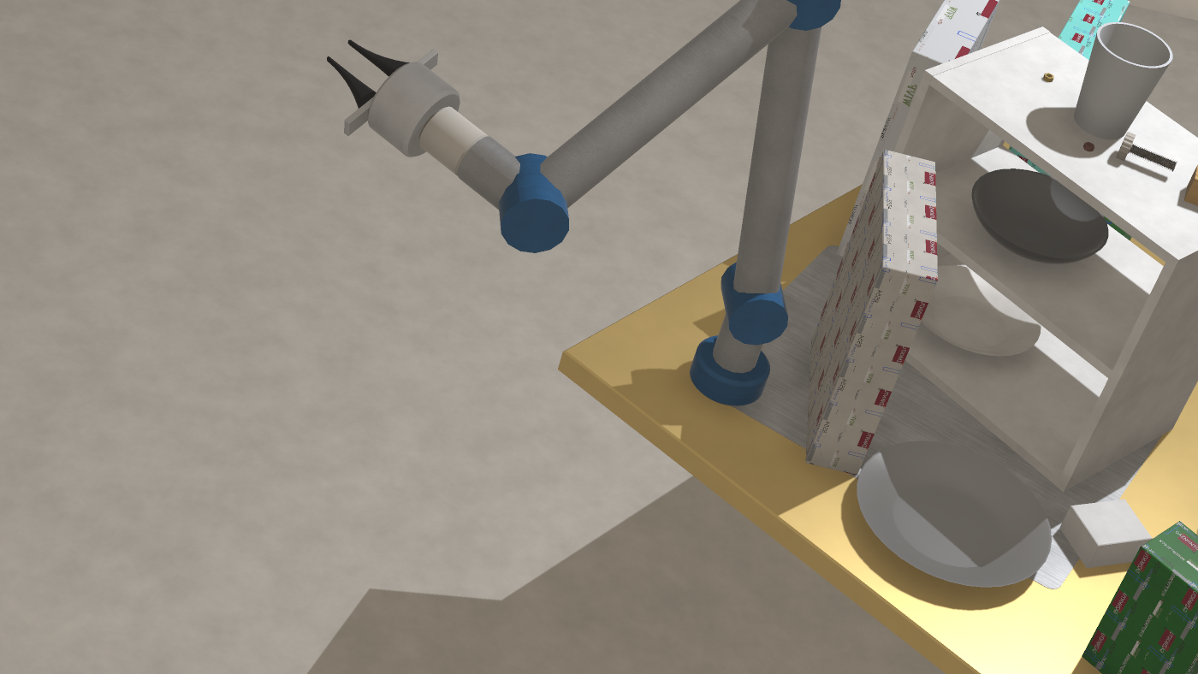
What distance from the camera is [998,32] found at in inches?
189.07

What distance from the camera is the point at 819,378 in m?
2.440

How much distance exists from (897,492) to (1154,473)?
0.322 metres

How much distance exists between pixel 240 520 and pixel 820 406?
3.829ft

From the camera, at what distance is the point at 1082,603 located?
233.3cm

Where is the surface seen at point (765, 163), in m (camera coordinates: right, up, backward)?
(0.161, 0.168, -2.255)

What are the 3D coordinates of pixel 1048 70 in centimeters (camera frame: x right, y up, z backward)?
(47.8, 28.3, -247.3)

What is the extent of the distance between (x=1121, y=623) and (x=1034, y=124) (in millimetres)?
519

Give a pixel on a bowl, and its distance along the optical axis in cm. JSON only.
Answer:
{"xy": [1037, 216], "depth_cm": 253.1}

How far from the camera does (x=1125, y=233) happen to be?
2.687 m

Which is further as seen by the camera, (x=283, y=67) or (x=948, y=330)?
(x=283, y=67)

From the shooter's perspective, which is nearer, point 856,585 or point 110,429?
point 856,585

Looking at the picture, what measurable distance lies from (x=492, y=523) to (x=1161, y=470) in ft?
3.816

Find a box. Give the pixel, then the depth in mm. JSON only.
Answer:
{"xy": [872, 311], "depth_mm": 2266}

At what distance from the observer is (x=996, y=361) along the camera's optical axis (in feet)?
8.476

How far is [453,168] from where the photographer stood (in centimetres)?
209.3

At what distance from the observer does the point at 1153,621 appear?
2.194 m

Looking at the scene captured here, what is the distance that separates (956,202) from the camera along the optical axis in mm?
2524
